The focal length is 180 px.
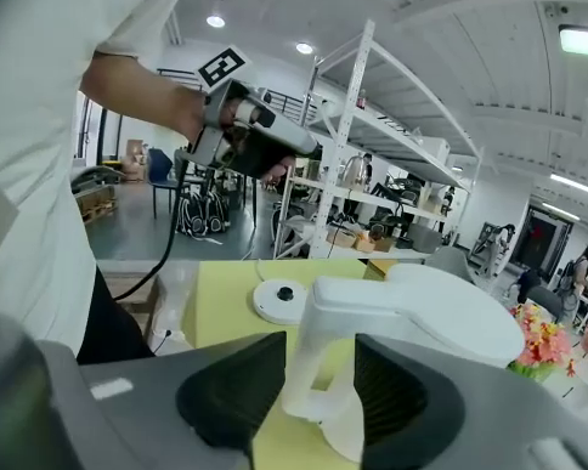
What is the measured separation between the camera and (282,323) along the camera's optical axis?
1.193ft

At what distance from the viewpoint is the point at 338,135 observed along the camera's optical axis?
84.2 cm

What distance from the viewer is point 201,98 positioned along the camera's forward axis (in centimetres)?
21.3

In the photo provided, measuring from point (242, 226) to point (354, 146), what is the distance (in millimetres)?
1661

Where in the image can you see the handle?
(314, 354)

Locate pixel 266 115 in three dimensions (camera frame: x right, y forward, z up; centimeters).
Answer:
(-3.4, 19.4, 13.6)

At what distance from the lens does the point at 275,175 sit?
0.840 ft

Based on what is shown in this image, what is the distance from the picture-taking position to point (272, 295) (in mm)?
418

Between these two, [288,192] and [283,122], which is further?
[288,192]

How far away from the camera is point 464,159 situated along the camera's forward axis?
11.836 feet

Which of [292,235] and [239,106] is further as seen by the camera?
[292,235]

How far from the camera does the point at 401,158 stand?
1507 millimetres

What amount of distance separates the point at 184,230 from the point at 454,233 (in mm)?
3090

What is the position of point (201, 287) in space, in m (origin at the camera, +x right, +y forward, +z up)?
(-0.237, 0.440, -0.128)

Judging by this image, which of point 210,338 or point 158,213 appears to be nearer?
point 210,338

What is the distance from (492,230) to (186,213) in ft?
20.635

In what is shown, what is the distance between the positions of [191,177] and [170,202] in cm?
50.5

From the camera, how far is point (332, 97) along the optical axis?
6.265 m
